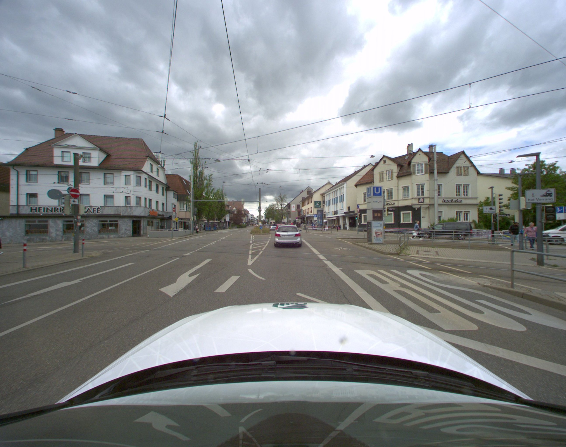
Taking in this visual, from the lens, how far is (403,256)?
32.4 ft

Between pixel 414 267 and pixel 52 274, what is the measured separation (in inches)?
502

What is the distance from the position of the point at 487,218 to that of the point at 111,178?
6027 cm

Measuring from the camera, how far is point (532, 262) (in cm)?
835

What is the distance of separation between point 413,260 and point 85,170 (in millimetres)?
38877

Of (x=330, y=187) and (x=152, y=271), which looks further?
(x=330, y=187)

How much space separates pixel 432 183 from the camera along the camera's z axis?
101ft

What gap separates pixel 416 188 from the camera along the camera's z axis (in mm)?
30845

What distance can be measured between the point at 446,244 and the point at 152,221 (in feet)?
128

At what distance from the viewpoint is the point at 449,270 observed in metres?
6.95

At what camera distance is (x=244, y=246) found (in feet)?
49.7

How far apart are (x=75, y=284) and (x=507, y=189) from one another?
172 ft

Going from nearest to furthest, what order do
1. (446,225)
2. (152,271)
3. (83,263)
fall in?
1. (152,271)
2. (83,263)
3. (446,225)

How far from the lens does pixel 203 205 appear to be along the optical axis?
44037mm

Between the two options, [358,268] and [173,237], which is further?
[173,237]

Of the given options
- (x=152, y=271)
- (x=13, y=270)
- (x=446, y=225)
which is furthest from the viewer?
(x=446, y=225)

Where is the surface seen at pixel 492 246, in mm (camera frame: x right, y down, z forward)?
(13292, 1537, 13672)

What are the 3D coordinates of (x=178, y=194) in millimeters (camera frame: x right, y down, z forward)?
(-25356, -6519, 49734)

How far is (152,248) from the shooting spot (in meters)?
15.7

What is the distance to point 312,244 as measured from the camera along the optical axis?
51.5 ft

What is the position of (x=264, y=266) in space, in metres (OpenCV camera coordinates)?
(-0.83, 1.62, 7.84)

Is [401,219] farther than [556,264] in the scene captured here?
Yes

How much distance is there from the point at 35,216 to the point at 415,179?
170ft
